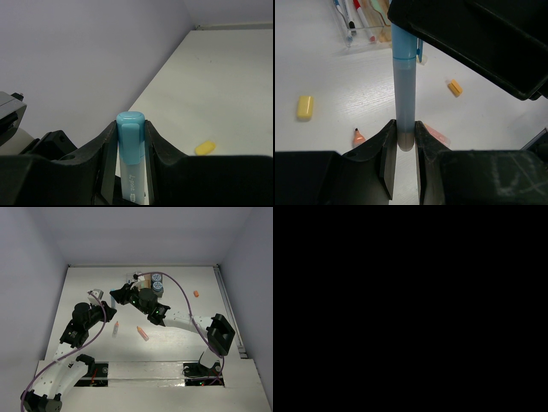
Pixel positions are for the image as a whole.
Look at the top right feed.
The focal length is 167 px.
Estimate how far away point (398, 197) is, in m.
0.319
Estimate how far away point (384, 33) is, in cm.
38.7
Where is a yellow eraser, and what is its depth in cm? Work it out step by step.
Location: (305, 107)
Edge pixels: (303, 121), (306, 95)
Span in the image = sqrt((306 - 303)**2 + (121 - 95)**2) = 26 px
Real span ~ 4.6 cm
Distance = focal length * real span / span in the image = 167 * 4.6 / 26 = 29.5 cm
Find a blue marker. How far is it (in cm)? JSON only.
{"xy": [339, 9], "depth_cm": 38.5}
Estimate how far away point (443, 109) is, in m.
0.430
